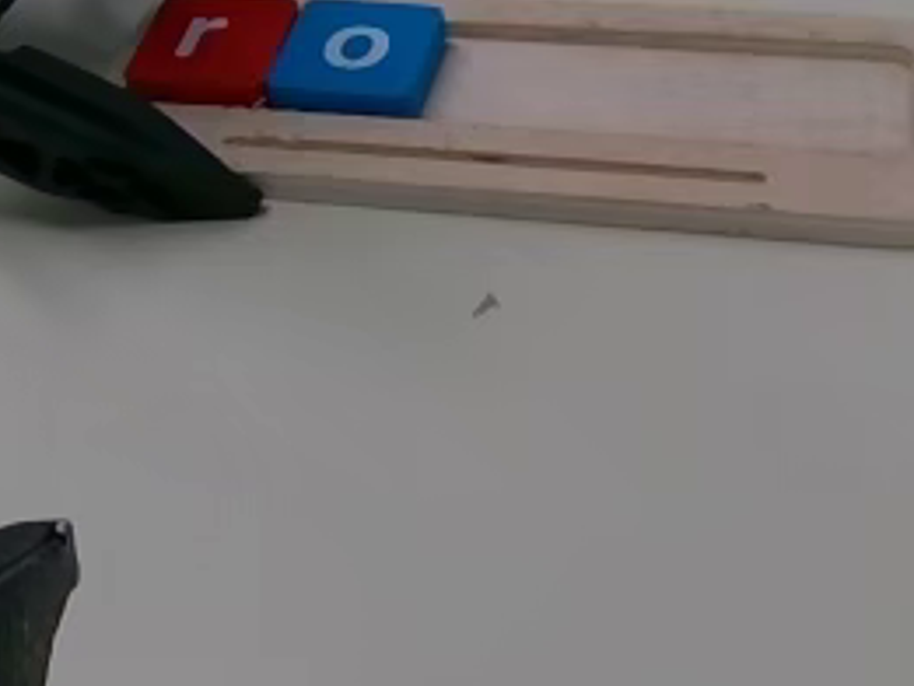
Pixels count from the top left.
- I'd like the distance from the camera to the wooden tray.
(A) 22.9 inches
(B) 15.7 inches
(C) 10.8 inches
(D) 33.3 inches
- (C)
- I'd like the distance from the camera to the small blue block.
(A) 18.1 inches
(B) 4.2 inches
(C) 6.8 inches
(D) 11.1 inches
- (D)
- how wide would u say the small blue block is
(A) 2.2 inches
(B) 1.3 inches
- (B)
- What's the length of the vector from the wooden tray at (x=621, y=113) to the small blue block at (x=358, y=54)?
(A) 2.2 inches
(B) 3.0 inches
(C) 4.2 inches
(D) 1.5 inches
- (A)
